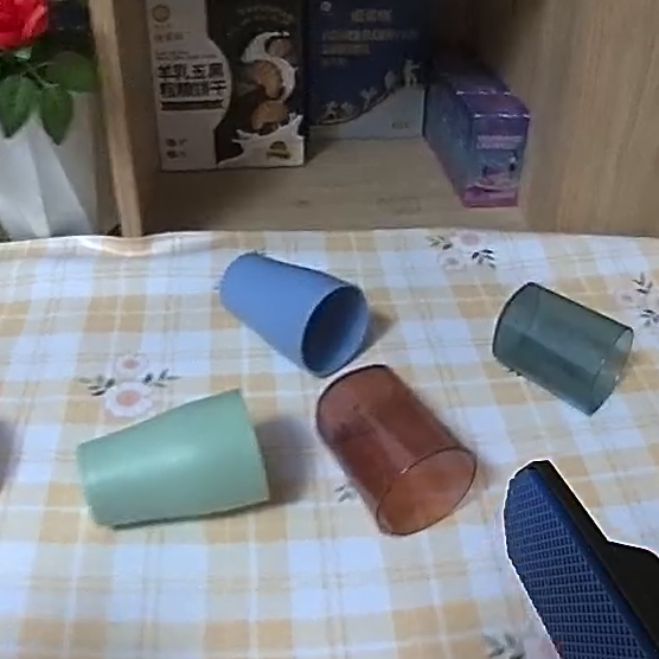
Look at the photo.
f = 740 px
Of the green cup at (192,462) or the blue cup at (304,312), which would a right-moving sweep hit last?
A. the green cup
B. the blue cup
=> B
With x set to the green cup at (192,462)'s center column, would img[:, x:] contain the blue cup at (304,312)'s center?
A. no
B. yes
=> B
